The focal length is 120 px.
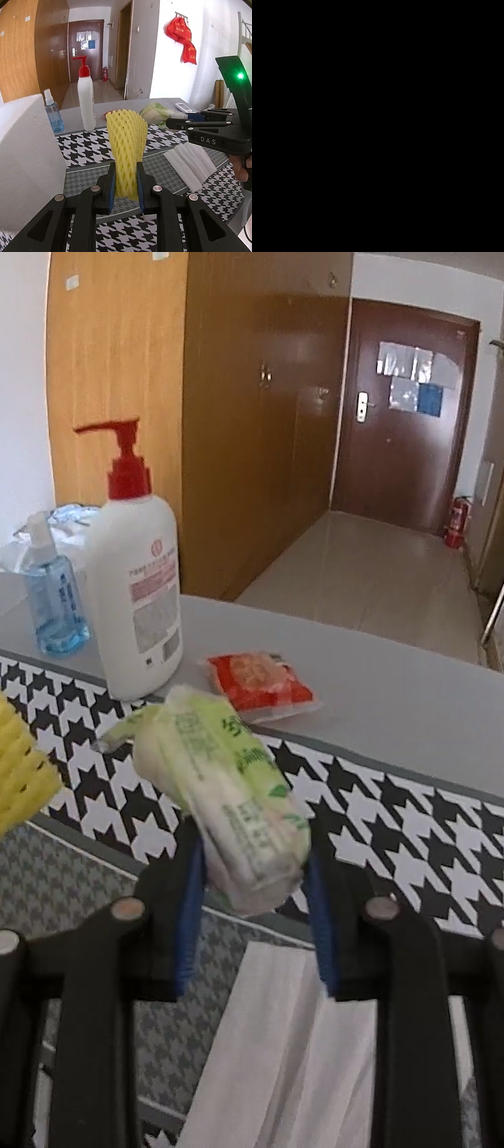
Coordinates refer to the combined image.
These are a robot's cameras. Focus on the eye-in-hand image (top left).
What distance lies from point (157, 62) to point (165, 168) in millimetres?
1260

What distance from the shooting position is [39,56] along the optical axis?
35.44 inches

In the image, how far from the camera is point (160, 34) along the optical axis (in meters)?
0.975

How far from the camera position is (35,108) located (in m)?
0.117

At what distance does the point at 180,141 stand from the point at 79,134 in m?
0.293

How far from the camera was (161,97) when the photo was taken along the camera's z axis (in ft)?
4.835

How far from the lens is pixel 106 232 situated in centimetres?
13.1

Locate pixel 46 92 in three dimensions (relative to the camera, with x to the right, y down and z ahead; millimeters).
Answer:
(-207, -91, 254)

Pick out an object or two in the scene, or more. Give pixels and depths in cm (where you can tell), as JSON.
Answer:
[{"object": "white foam block", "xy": [14, 147]}, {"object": "yellow foam net sleeve", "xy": [127, 143]}, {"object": "pack", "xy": [155, 114], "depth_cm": 20.5}, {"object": "houndstooth cloth", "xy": [86, 149], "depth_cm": 27.8}]

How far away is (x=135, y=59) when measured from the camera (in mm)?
1562

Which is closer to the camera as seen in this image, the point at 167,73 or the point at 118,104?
the point at 118,104

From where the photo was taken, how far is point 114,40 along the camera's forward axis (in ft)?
7.631

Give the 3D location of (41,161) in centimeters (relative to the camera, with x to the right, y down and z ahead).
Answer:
(-11.0, 4.4, 12.1)

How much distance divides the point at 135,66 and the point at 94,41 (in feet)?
7.396

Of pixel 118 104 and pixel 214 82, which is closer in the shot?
pixel 118 104

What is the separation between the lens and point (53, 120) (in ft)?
0.971

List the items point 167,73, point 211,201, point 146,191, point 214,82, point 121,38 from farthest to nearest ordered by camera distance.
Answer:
point 121,38 > point 214,82 > point 167,73 > point 211,201 > point 146,191

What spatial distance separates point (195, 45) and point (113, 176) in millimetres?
1789
